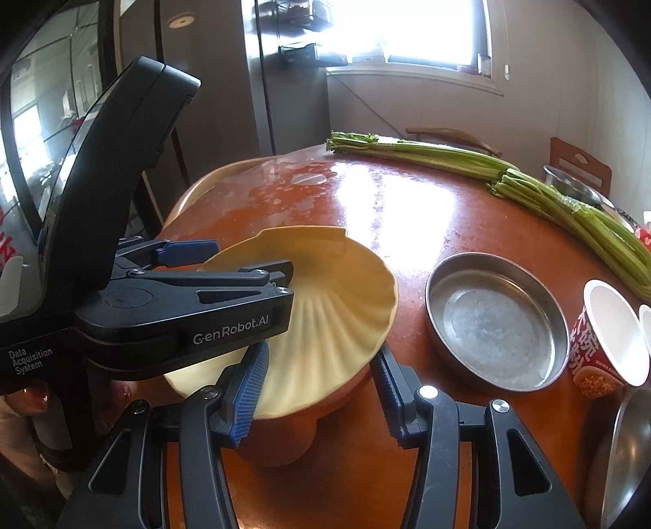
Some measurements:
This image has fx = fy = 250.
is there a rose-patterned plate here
Nope.
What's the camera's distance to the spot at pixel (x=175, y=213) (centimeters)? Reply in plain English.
Close to 46.1 cm.
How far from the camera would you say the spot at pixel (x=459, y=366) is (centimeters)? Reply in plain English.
It's roughly 12.9 cm from the lens.
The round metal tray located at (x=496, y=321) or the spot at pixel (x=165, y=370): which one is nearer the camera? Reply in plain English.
I'd say the spot at pixel (x=165, y=370).
